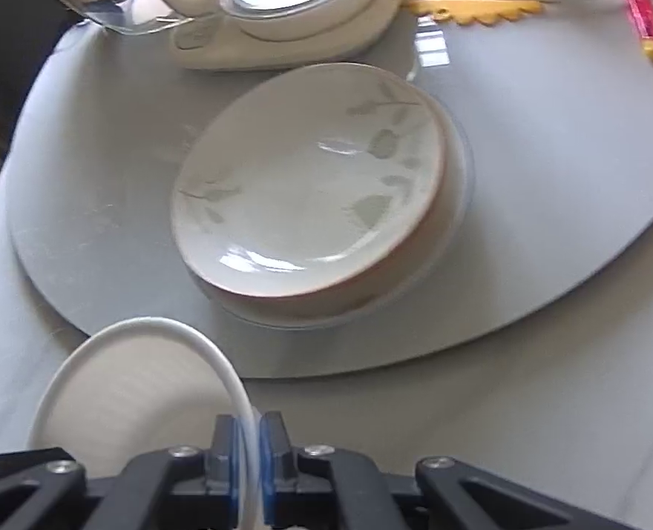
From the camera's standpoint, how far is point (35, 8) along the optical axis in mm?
1319

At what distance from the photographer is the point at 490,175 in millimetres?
357

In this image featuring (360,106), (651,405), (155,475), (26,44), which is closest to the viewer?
(155,475)

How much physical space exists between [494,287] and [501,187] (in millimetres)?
72

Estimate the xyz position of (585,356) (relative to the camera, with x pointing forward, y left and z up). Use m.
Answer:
(0.300, -0.156, -0.052)

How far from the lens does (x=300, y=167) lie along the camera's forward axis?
0.38 meters

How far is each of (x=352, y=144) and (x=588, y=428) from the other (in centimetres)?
23.6

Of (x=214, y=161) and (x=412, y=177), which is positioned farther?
(x=214, y=161)

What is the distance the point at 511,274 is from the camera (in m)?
0.32

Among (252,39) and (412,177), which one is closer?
(412,177)

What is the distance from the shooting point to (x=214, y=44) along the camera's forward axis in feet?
1.54

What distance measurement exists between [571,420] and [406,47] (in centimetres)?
31.5

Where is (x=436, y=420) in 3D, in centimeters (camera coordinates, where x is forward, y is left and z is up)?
(31.3, -6.7, -9.0)

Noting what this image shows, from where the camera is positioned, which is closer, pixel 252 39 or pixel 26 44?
pixel 252 39

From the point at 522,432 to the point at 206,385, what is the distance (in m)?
0.21

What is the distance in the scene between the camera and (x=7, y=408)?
16.76 inches

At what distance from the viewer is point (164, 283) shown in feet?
1.33

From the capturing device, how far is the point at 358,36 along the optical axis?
0.42m

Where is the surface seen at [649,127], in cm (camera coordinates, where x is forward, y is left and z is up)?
(33.2, -23.0, 9.7)

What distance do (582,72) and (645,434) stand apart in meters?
0.26

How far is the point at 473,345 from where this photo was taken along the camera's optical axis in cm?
32.6

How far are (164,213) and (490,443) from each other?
308mm

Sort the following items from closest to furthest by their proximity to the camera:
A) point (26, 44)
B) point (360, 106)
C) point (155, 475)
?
point (155, 475) < point (360, 106) < point (26, 44)
